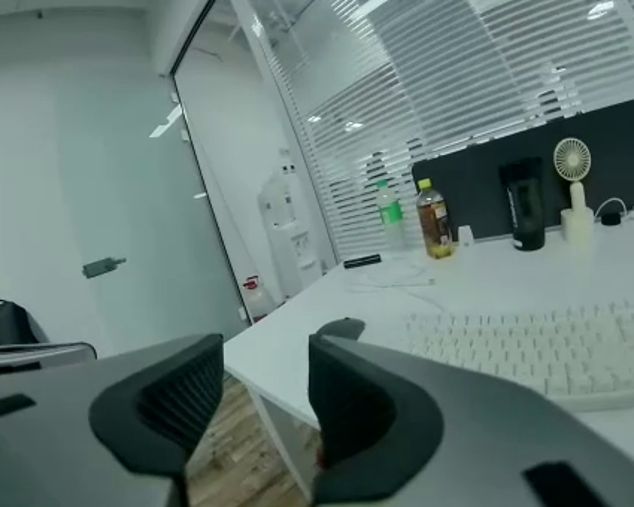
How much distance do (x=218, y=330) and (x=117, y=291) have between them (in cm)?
71.2

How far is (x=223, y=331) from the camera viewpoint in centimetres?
144.1

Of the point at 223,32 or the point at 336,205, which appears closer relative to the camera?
the point at 336,205

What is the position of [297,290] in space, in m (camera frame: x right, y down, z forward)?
(-0.181, 0.357, 2.196)

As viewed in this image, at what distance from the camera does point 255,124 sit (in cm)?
214.9

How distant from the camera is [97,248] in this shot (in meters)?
0.82

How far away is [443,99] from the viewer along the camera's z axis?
1.789 ft

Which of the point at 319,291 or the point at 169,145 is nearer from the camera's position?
the point at 319,291

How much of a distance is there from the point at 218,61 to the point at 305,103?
6.934ft

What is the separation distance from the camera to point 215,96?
1779 millimetres

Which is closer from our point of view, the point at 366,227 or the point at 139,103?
the point at 366,227

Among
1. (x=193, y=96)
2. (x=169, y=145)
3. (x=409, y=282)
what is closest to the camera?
(x=409, y=282)

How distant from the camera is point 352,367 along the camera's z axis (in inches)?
3.32

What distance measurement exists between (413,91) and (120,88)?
1.70 meters

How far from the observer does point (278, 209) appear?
81.24 inches

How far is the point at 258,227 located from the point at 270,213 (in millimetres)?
175

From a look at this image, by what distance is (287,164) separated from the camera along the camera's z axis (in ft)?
8.05

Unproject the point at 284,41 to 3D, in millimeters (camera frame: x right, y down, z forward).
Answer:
(-88, -893, 709)

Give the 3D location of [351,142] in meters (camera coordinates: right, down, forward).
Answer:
(0.133, -0.385, 0.748)

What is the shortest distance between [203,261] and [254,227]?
30.49 inches

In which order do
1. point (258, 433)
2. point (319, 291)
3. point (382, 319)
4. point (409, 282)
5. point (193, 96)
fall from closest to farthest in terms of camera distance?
point (382, 319) < point (409, 282) < point (319, 291) < point (258, 433) < point (193, 96)

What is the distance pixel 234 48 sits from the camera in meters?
2.00

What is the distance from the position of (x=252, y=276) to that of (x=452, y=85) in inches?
69.95
